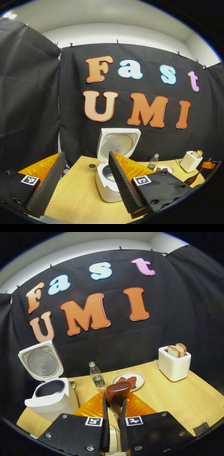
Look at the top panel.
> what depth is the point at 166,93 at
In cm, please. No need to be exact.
84 centimetres
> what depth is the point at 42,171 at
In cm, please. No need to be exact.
7 centimetres
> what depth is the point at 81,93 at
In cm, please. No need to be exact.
96 centimetres
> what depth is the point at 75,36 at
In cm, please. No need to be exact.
88 centimetres
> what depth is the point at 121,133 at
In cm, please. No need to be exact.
52 centimetres
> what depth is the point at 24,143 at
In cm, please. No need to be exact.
45 centimetres
